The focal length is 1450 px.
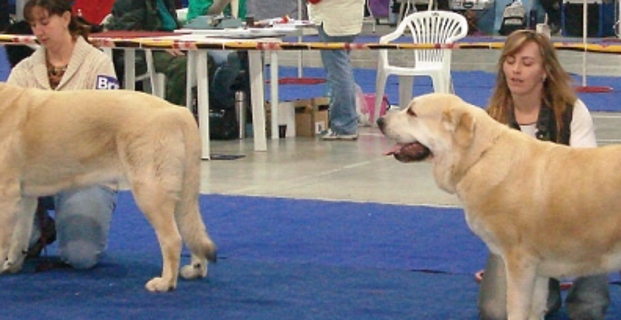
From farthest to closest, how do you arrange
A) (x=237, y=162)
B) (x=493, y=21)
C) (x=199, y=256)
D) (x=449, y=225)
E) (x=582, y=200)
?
(x=493, y=21), (x=237, y=162), (x=449, y=225), (x=199, y=256), (x=582, y=200)

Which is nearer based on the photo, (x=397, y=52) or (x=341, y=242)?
(x=341, y=242)

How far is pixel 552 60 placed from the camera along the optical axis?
16.6 ft

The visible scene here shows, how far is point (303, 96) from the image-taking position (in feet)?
41.9

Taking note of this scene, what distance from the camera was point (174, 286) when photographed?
5790 millimetres

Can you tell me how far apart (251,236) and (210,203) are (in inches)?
37.4

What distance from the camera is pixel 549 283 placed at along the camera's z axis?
5.25 m

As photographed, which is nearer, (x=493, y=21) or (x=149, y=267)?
(x=149, y=267)

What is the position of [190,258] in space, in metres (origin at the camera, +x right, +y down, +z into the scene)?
(-0.53, 0.43, 6.44)

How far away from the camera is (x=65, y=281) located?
6003 mm

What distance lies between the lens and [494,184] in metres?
4.66

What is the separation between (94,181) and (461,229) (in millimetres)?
1949

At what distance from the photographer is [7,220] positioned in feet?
19.5

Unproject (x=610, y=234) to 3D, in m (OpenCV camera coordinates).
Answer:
(0.95, 0.23, 4.55)

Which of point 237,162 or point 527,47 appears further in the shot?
point 237,162

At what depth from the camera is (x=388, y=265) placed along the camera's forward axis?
6.18 meters

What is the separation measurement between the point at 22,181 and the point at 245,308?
117 centimetres

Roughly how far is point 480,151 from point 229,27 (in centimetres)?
622

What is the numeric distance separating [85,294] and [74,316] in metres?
0.36

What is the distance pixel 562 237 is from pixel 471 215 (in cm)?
31

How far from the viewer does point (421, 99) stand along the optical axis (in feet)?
15.6

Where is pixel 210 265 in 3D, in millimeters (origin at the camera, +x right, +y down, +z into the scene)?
(-424, 451, 6182)

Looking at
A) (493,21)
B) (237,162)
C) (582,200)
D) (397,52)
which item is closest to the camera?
(582,200)
